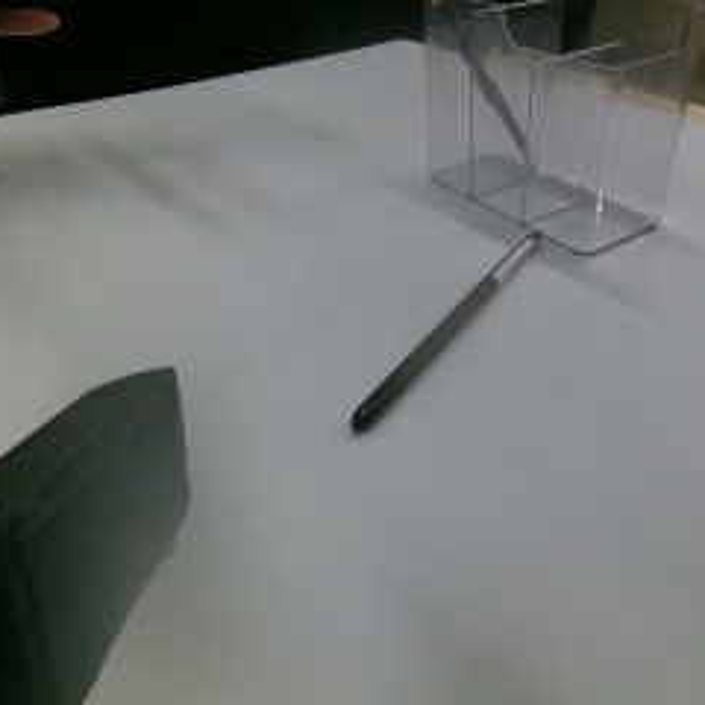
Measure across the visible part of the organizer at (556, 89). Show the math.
Real span ~ 13.0 cm
Edge pixels: (430, 127), (680, 127)
Apparent span = 680 - 430 = 250 px
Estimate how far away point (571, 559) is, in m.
0.171
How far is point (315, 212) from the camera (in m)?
0.346
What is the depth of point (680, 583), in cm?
16.4
